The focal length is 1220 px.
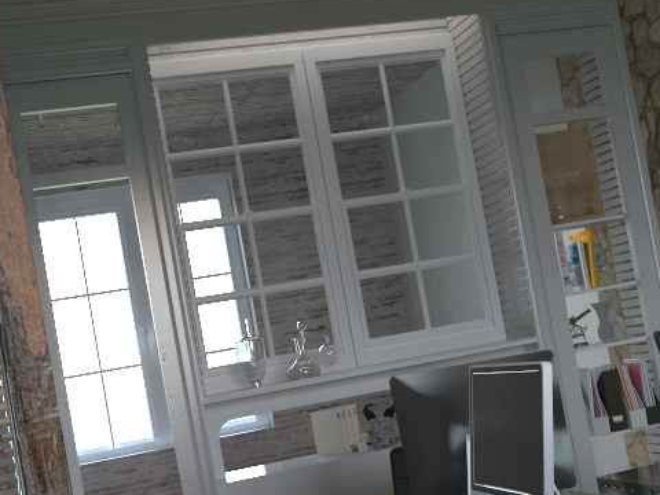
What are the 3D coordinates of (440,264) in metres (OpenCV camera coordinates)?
(0.51, 0.08, 5.59)

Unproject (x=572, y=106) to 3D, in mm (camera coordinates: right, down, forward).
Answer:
(1233, -716, 6142)

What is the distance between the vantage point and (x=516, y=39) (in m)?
5.43

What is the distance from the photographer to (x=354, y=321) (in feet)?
17.9

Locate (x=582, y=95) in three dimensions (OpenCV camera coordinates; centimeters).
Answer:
(126, -76, 603)

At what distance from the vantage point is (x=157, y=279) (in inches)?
194

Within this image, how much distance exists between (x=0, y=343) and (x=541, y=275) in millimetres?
2787

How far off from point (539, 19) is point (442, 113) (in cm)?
62

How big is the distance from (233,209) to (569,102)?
1.90 m

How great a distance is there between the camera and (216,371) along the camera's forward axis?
5.27 metres

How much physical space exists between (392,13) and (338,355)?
4.94 ft

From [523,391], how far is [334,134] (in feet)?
9.34

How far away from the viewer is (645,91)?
5456mm

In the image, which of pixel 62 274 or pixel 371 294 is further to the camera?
pixel 62 274

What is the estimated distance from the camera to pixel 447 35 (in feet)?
18.8

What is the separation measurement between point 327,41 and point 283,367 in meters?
1.50

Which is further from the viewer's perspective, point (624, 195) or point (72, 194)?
point (72, 194)

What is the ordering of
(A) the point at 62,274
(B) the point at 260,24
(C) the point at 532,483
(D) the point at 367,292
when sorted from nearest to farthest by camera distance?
(C) the point at 532,483
(B) the point at 260,24
(D) the point at 367,292
(A) the point at 62,274

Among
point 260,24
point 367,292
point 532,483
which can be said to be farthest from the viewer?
point 367,292

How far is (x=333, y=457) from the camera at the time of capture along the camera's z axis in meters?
5.15

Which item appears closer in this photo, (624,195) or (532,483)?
(532,483)

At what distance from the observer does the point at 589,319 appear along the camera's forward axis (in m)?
6.35

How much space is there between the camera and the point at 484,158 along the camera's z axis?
557 cm
